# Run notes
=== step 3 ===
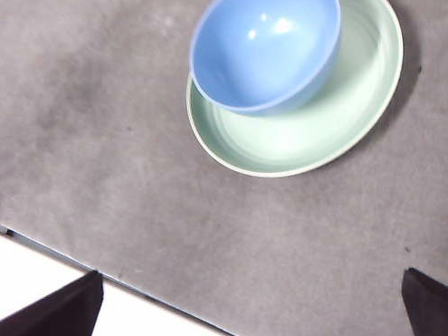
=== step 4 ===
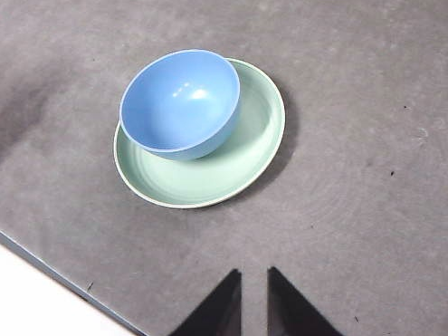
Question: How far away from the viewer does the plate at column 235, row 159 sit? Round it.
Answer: 45cm.

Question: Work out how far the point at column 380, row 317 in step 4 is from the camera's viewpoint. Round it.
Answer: 34cm.

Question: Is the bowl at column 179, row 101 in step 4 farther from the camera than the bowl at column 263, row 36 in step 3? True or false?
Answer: True.

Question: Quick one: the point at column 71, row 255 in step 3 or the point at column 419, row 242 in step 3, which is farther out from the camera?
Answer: The point at column 71, row 255 in step 3.

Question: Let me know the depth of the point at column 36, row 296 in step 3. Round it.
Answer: 45cm.

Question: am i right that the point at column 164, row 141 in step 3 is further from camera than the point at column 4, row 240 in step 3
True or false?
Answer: False.

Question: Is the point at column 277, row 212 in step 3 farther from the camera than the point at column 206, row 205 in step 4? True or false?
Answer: False.

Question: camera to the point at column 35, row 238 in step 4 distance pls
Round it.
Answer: 48cm.

